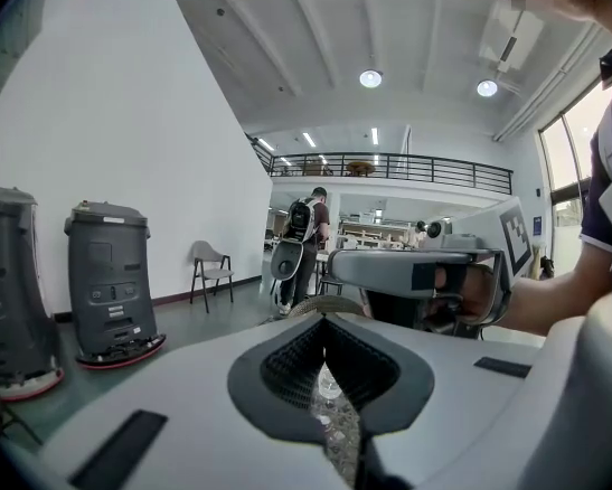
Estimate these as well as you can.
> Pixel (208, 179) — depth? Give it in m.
1.955m
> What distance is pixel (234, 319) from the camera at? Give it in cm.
181.5cm
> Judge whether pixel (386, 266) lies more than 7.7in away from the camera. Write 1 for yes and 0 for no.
0
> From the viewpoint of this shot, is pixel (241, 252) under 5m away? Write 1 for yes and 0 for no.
1
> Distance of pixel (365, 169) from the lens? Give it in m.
4.640m
